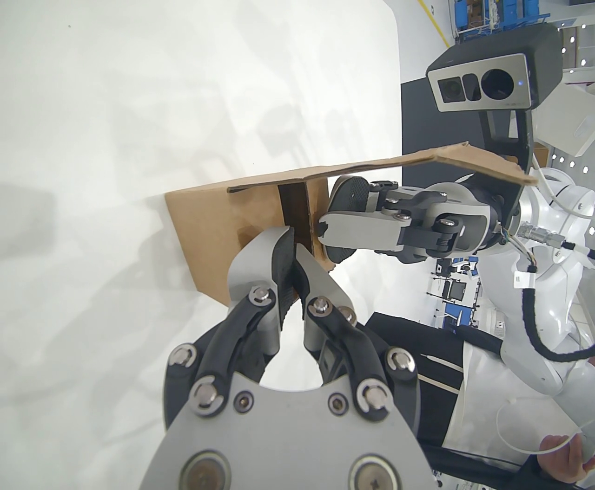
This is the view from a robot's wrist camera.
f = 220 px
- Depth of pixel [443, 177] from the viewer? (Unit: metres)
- 0.91m
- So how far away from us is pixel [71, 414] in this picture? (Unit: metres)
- 0.13m
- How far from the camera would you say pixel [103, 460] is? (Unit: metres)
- 0.14m
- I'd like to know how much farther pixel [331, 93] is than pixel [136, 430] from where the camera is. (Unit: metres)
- 0.13m
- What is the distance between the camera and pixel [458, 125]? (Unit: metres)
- 0.82m
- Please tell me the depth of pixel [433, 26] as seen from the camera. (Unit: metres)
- 3.06m
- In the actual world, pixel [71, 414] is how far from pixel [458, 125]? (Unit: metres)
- 1.20m
